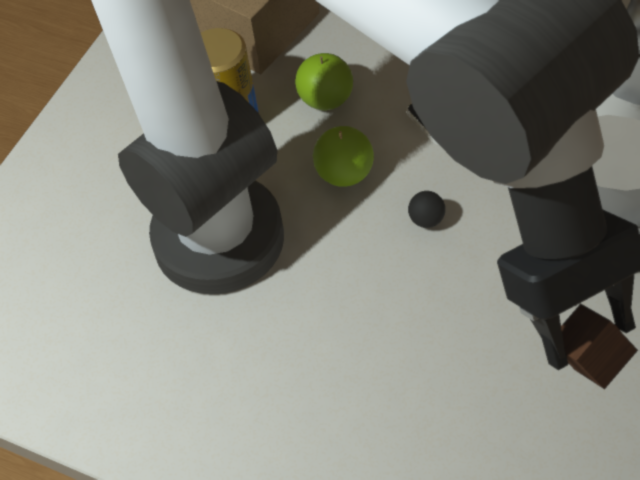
Say the depth of the ball at (426, 209).
The ball at (426, 209) sits about 1.44 m away.
Guess how far the cube at (595, 346) is from the lens.
1.01 m, roughly.
In three-dimensional space, how far apart are the ball at (426, 209) and the surface at (124, 422)?
About 0.38 m.
Taking depth into account, what's the distance between the surface at (611, 114) and the cube at (595, 346)?
Roughly 0.30 m in a straight line.
